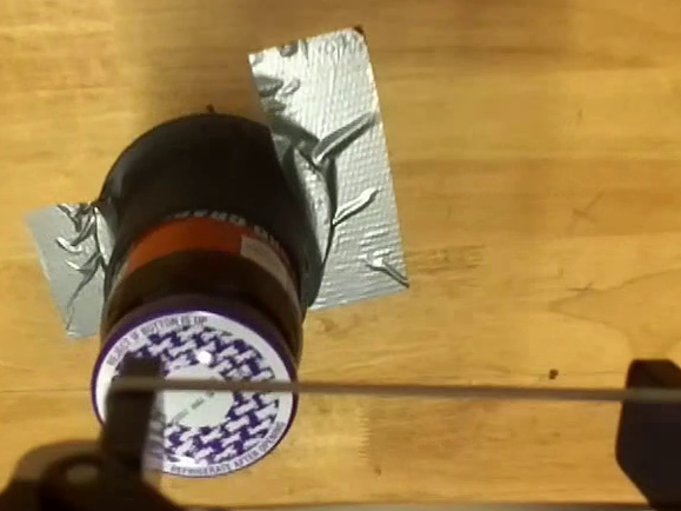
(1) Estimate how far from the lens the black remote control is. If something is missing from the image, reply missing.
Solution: missing
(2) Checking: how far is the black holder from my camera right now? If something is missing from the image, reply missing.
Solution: about 34.8cm
